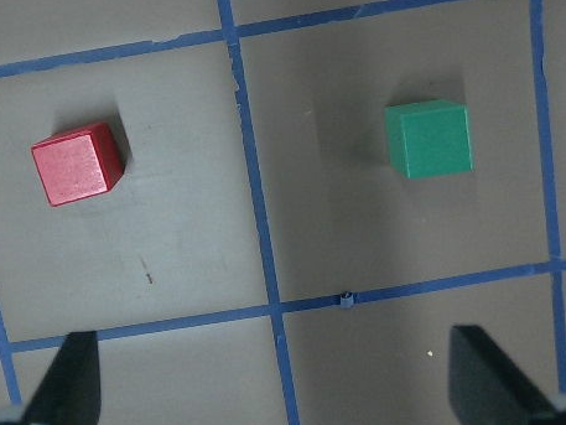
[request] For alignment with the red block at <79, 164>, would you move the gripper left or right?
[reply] left
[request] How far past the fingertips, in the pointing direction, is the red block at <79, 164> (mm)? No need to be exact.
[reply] 268
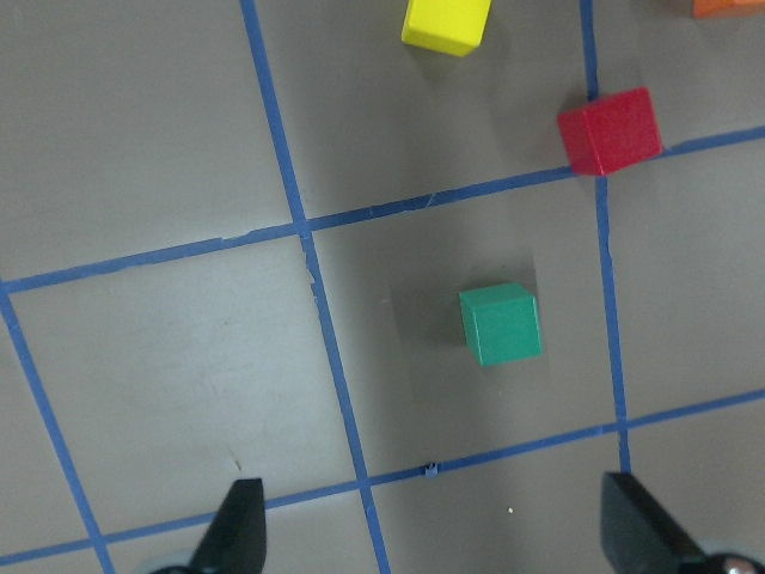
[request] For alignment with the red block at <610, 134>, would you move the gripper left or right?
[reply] right
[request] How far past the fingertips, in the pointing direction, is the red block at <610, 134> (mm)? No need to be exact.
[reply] 286
